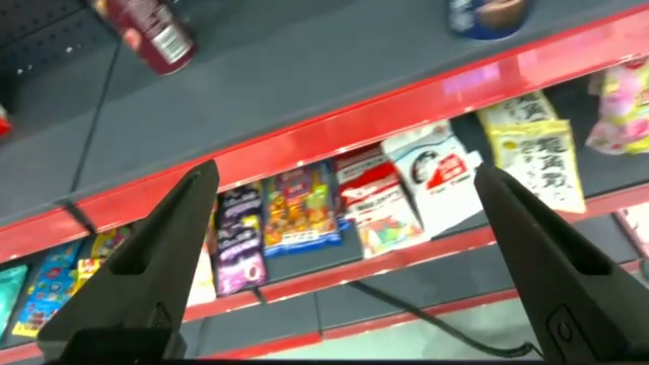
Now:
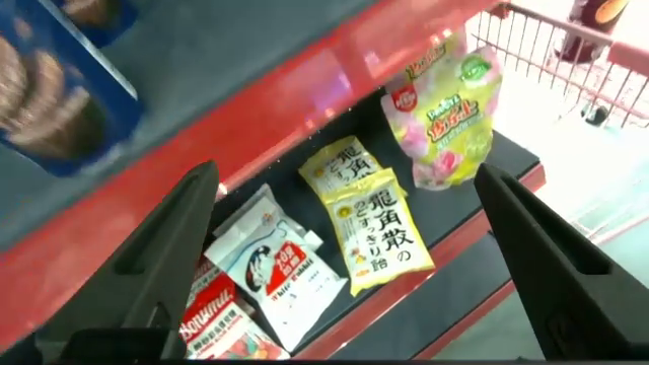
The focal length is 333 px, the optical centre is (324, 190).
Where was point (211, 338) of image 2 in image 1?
[372, 206]
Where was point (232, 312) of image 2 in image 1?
[395, 192]
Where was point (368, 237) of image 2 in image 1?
[528, 172]
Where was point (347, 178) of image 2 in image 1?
[518, 118]
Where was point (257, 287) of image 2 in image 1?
[419, 180]
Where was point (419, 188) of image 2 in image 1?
[588, 146]
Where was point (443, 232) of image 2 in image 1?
[604, 189]
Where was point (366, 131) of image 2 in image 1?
hidden
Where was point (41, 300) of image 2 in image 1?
[426, 113]
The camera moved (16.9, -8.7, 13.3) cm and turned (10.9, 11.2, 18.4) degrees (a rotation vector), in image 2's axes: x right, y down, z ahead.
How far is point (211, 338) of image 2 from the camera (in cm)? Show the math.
Same point in image 1: (372, 206)
Lens distortion: small
Without the rotation = (372, 206) rotated by (-10.9, -11.2, -18.4) degrees = (321, 264)
Shift in x = 321 - 211 = 110 px
Pixels from centre = 321 - 324 = -3 px
Depth = (focal length * move right - pixels from centre * move ahead) / shift = (333 * 16.9 - (-3) * 13.3) / 110 = (5627.7 - (-39.9)) / 110 = 5667.6 / 110 = 51.5 cm
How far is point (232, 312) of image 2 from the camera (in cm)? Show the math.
Same point in image 1: (395, 192)
Lens distortion: small
Without the rotation = (395, 192) rotated by (-10.9, -11.2, -18.4) degrees = (337, 242)
Shift in x = 337 - 232 = 105 px
Pixels from centre = 337 - 324 = 13 px
Depth = (focal length * move right - pixels from centre * move ahead) / shift = (333 * 16.9 - 13 * 13.3) / 105 = (5627.7 - 172.9) / 105 = 5454.8 / 105 = 52.0 cm
